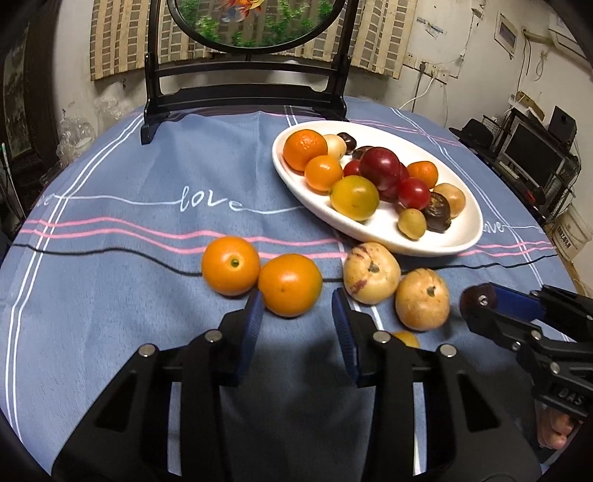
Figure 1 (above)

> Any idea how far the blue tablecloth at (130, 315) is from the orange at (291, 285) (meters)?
approx. 0.11 m
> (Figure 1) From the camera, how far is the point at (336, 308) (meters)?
approx. 0.11 m
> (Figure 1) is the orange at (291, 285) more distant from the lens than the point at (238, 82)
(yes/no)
no
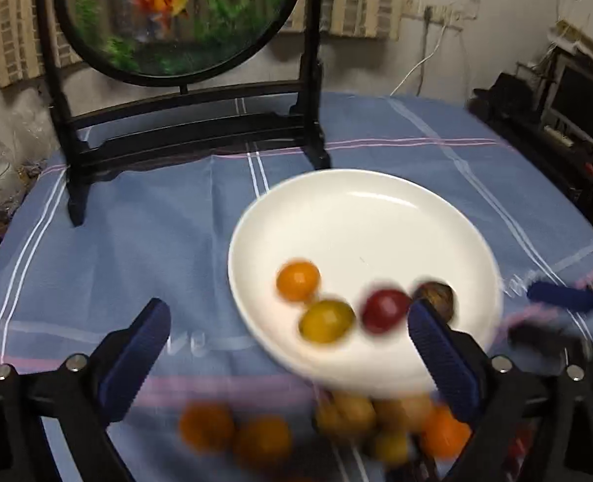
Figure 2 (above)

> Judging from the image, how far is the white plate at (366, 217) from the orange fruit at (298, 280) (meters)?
approx. 0.13 m
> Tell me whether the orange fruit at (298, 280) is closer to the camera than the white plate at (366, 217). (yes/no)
yes
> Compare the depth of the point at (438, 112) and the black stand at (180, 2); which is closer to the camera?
the black stand at (180, 2)
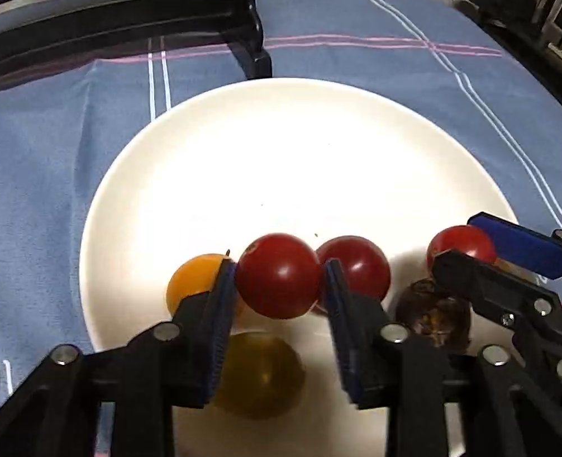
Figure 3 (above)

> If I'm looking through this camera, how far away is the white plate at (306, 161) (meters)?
approx. 0.23 m
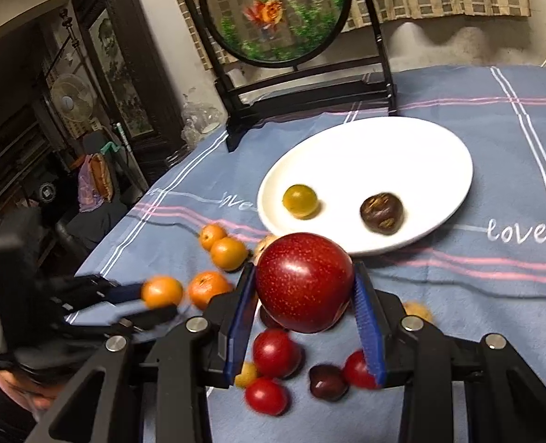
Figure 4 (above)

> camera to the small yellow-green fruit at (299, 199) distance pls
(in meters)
approx. 0.31 m
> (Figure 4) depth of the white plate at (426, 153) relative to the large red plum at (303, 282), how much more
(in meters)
approx. 0.21 m
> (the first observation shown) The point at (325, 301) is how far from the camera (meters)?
approx. 0.15 m
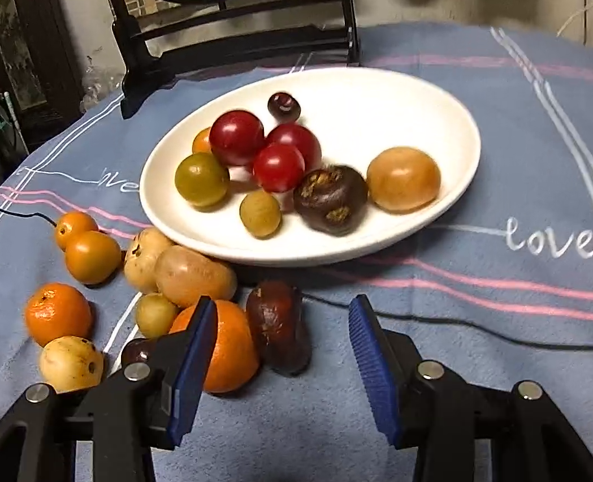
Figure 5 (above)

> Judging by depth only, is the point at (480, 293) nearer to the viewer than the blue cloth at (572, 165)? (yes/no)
yes
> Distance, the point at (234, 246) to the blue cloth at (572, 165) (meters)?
approx. 0.26 m
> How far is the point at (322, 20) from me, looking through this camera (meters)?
approx. 0.94 m
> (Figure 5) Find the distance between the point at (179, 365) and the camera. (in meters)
approx. 0.08 m
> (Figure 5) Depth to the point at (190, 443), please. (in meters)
approx. 0.14 m
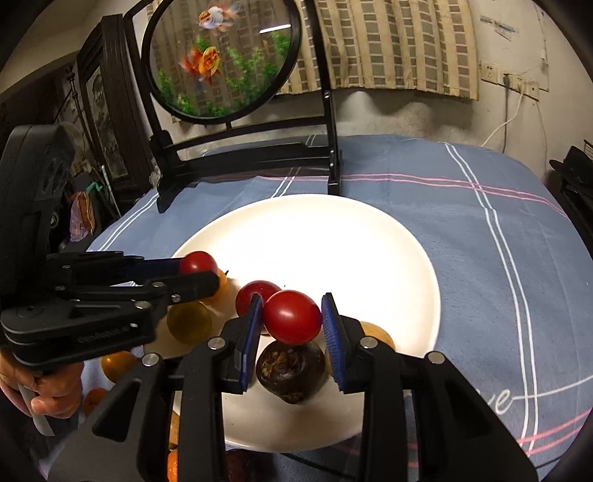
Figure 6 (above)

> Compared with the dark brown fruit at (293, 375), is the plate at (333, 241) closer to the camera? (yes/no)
no
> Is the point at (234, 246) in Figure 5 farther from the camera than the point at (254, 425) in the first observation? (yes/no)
yes
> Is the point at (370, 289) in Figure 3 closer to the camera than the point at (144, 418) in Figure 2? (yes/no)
yes
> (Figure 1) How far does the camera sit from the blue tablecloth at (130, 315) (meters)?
approx. 0.11 m
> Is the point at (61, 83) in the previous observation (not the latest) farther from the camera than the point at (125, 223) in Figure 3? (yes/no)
yes
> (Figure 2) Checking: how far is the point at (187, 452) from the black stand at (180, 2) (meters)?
approx. 0.43 m
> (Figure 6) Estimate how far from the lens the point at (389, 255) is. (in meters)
approx. 0.19 m
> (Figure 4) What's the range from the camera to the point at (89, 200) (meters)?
approx. 1.89 m
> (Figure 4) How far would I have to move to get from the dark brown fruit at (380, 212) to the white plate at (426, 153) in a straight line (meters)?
approx. 0.13 m
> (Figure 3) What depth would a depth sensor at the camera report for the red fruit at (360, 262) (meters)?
approx. 0.15 m
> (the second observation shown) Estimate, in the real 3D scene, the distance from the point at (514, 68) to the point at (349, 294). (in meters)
approx. 1.58 m
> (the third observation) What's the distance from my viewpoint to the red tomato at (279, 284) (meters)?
approx. 0.11 m
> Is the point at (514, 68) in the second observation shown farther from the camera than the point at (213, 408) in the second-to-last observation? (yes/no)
yes
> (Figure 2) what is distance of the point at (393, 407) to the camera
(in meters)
approx. 0.17 m
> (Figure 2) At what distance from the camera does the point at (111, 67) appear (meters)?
approx. 0.26 m
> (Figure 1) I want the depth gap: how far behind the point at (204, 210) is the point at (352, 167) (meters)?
approx. 0.03 m
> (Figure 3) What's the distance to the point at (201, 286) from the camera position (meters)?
approx. 0.14 m
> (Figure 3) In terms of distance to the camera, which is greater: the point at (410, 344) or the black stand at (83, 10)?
the black stand at (83, 10)
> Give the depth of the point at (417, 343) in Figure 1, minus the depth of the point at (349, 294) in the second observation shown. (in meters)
-0.15 m
